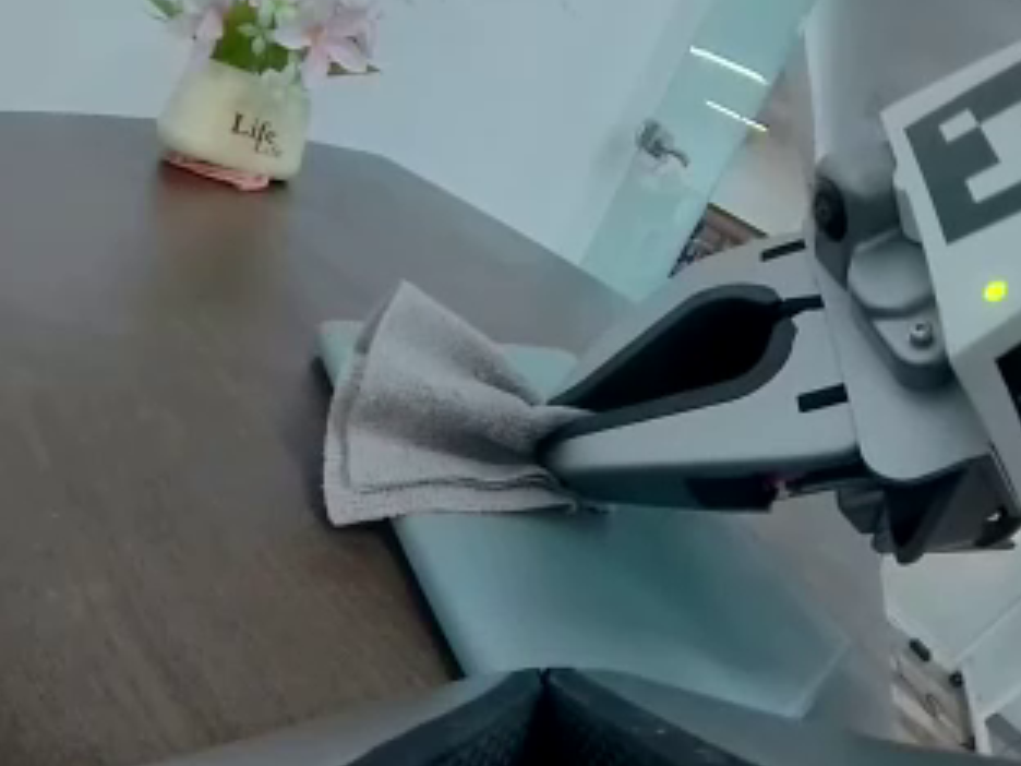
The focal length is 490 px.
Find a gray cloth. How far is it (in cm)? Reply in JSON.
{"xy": [440, 423], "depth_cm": 15.3}
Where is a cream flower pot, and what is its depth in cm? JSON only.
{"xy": [227, 116], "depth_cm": 31.5}
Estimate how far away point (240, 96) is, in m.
0.311
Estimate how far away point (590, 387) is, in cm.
17.7
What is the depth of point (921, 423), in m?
0.098
